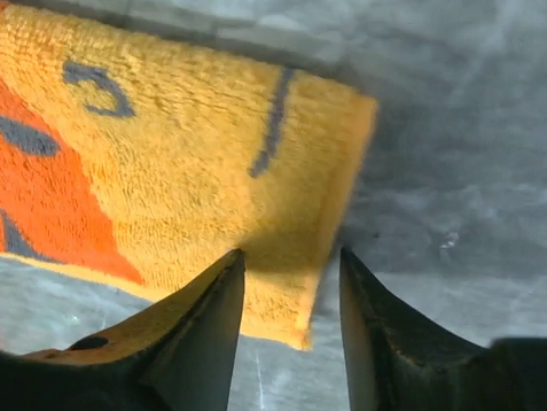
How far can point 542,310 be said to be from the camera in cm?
13.9

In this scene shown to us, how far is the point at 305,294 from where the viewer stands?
15.8 centimetres

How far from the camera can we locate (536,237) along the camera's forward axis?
0.118 meters

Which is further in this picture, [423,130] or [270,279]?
[270,279]

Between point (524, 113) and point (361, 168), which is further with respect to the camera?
point (361, 168)

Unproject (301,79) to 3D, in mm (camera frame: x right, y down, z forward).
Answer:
(6, -28, 99)

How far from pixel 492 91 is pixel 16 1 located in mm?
111

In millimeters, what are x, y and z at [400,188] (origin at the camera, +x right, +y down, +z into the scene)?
(34, -4, 119)

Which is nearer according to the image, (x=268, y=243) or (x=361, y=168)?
(x=361, y=168)

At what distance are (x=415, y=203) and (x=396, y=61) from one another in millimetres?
43

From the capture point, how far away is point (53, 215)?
0.163 meters

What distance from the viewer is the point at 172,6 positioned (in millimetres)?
99

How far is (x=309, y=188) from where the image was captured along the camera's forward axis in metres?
0.120

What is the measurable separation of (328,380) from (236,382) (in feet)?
0.203

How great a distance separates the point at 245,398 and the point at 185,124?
0.214m

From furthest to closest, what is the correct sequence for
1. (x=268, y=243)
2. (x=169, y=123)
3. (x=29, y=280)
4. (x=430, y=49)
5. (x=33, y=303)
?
(x=33, y=303)
(x=29, y=280)
(x=268, y=243)
(x=169, y=123)
(x=430, y=49)

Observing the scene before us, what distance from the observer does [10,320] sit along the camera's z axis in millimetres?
284

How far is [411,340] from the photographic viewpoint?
0.249ft

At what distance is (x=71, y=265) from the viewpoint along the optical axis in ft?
0.608

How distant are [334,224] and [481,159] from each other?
4.4cm

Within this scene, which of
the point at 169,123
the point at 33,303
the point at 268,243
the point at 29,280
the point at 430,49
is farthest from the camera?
the point at 33,303

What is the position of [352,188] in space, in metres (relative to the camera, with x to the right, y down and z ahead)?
(0.022, -0.005, 0.124)
